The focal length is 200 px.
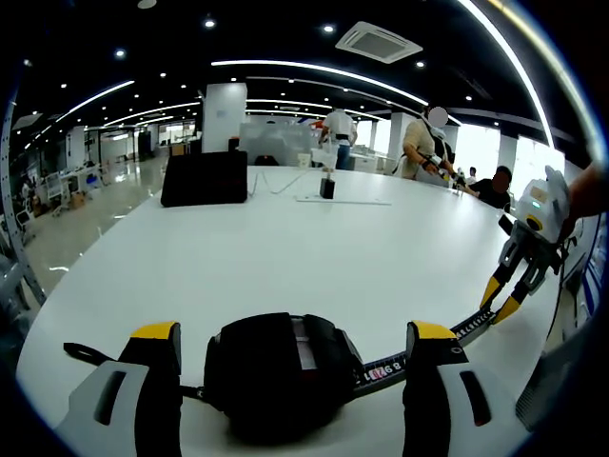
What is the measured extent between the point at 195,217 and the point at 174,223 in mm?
50

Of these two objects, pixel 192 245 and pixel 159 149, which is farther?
pixel 159 149

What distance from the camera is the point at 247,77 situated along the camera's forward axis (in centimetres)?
366.8

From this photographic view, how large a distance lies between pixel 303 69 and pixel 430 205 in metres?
4.479

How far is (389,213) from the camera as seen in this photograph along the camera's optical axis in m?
0.523

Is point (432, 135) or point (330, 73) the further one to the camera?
point (330, 73)

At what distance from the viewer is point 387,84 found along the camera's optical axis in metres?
3.257

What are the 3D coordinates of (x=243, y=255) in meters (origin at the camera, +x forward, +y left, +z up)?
(0.288, 0.085, -0.035)

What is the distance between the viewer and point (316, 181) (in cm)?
78.6

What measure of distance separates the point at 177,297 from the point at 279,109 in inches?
235.43

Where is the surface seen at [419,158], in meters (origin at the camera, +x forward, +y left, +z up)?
(1.238, -0.879, 0.542)

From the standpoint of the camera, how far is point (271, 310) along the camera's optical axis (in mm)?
200

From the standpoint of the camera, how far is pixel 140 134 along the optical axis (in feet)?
12.801

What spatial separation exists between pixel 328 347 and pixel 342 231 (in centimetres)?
32.3

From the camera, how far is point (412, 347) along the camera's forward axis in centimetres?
8.4

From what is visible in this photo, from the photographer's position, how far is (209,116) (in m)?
3.982

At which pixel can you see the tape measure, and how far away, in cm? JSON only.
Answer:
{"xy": [275, 371], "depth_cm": 6.3}

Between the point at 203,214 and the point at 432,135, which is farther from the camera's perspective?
the point at 432,135
